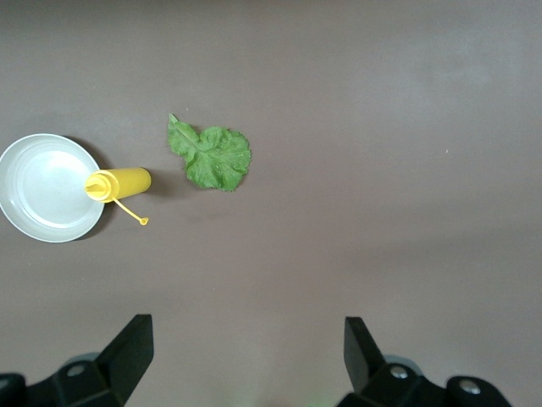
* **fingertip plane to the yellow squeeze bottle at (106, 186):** 0.306 m
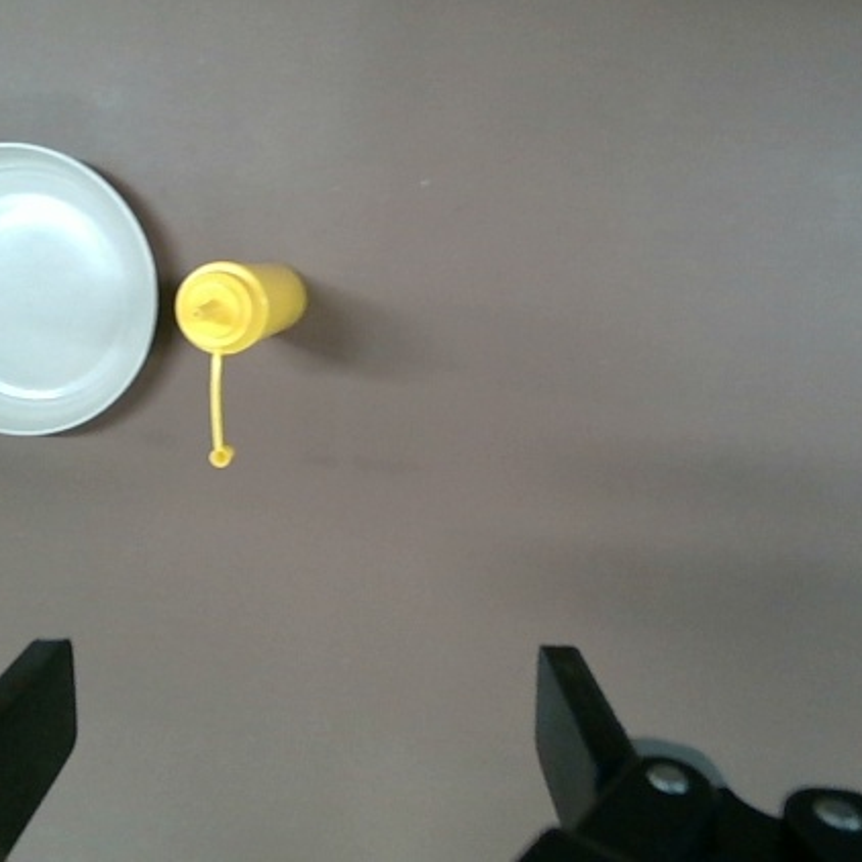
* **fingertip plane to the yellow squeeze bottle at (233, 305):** 0.243 m
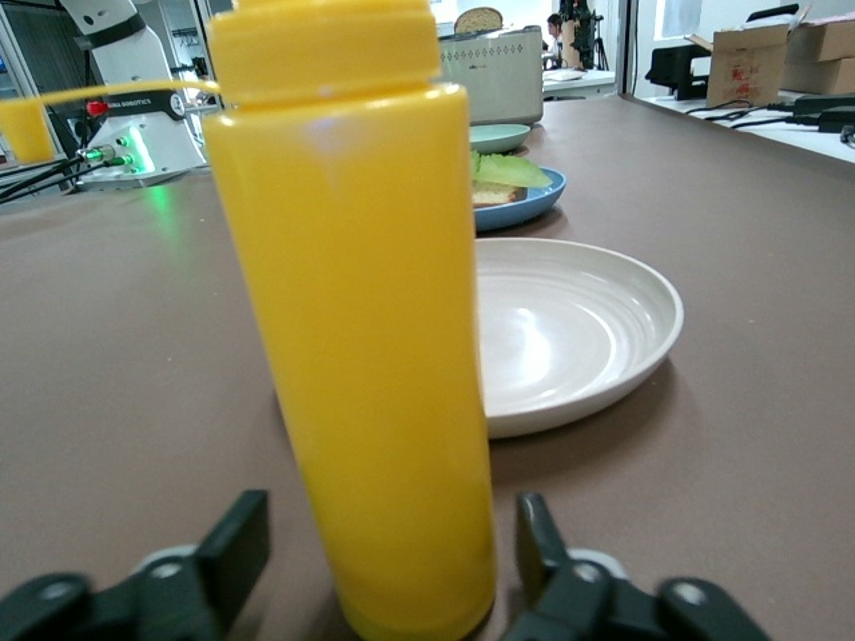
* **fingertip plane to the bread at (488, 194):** 0.335 m
